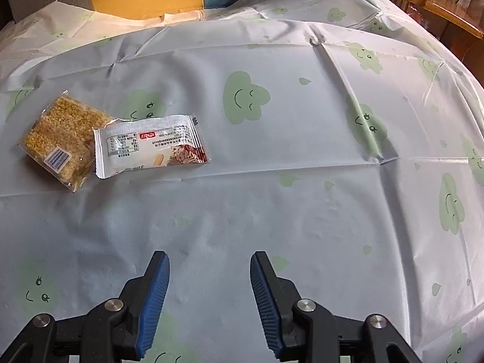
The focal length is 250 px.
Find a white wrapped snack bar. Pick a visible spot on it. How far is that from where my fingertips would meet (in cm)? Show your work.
Where the fingertips would meet: at (211, 259), depth ≈ 12.9 cm
White wrapped snack bar: at (150, 145), depth ≈ 19.1 cm
Ahead = object depth - fingertip depth = 19.1 - 12.9 = 6.2 cm
Right of the fingertips ≈ -4.7 cm
Down from the fingertips ≈ -7.2 cm
Straight-line distance = √(ahead² + right² + down²) = √(6.2² + (-4.7)² + (-7.2)²) = 10.6 cm
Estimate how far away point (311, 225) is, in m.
0.171
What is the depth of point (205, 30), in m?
0.278
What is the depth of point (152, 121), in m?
0.202
